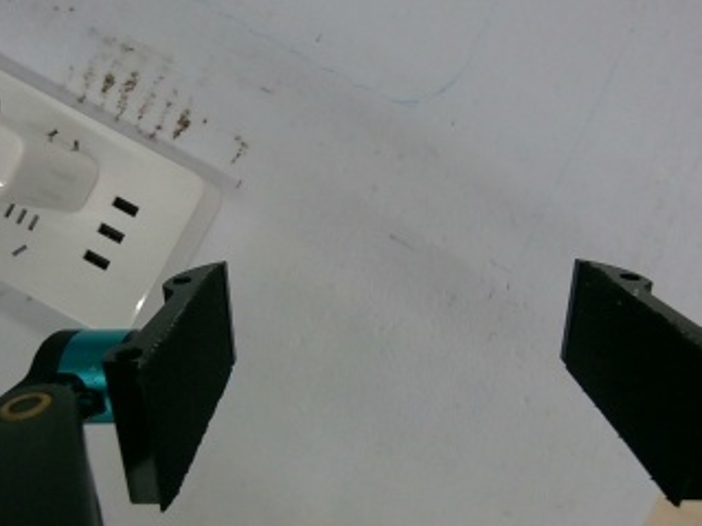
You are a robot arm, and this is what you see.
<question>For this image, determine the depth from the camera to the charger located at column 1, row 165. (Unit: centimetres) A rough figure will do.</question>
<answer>17 centimeters.</answer>
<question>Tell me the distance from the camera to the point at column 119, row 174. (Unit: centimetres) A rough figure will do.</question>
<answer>22 centimeters.</answer>
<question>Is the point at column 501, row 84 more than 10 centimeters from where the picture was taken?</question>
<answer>Yep.</answer>
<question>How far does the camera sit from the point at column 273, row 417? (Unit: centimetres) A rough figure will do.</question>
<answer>24 centimeters.</answer>
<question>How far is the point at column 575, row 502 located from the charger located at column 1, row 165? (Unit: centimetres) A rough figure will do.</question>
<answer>30 centimeters.</answer>
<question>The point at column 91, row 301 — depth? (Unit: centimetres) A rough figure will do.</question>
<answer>22 centimeters.</answer>
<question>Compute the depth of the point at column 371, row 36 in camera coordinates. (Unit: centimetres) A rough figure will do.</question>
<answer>25 centimeters.</answer>
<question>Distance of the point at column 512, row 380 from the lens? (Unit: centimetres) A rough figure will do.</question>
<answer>24 centimeters.</answer>
